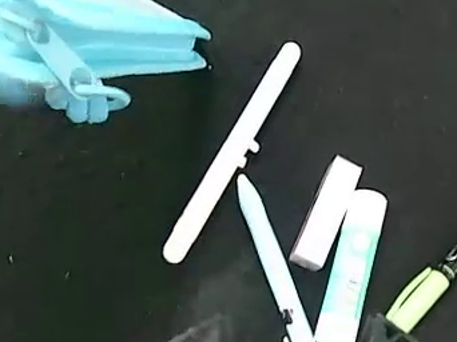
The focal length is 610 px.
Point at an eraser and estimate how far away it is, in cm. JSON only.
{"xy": [316, 239], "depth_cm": 28.6}
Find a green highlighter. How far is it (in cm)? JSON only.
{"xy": [428, 286], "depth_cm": 29.6}
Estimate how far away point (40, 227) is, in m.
0.29
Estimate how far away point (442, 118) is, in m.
0.34
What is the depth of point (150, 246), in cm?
30.1
